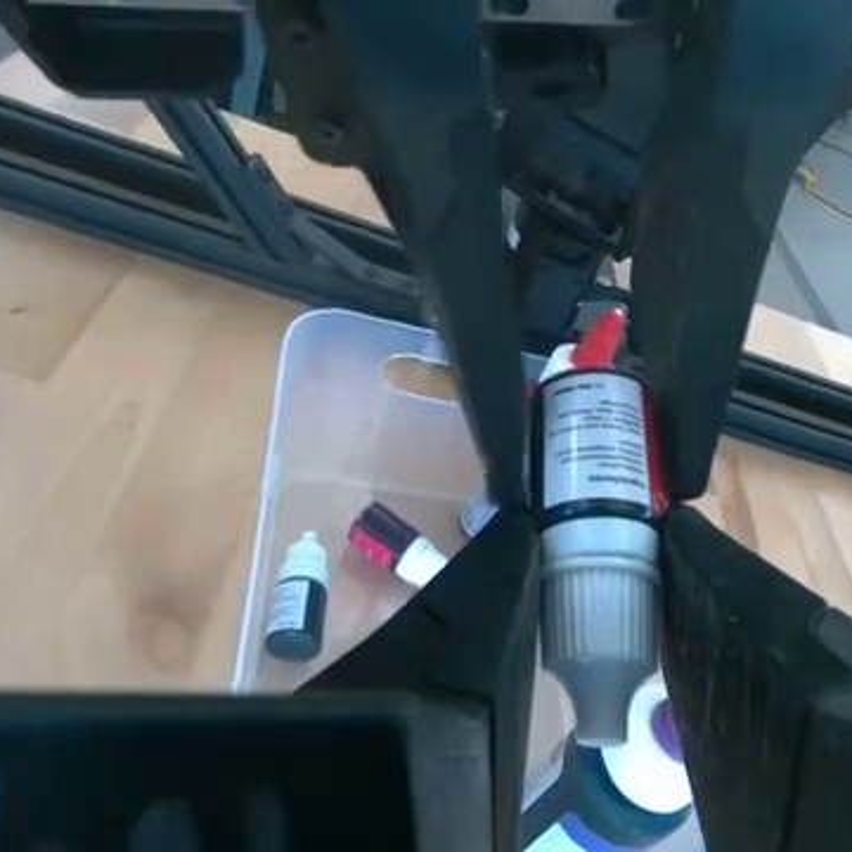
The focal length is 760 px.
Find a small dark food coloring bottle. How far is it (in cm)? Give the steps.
Position in the image: (297, 611)
Opposite edges: (291, 658), (307, 534)
Apparent span = sqrt((307 - 291)^2 + (658 - 534)^2) = 125 px
Real span ≈ 4.4 cm
Depth = focal length * real span / apparent span = 760 * 4.4 / 125 = 26.8 cm
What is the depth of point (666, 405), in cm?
10.1
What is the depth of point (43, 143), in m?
0.396
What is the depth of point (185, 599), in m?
0.267
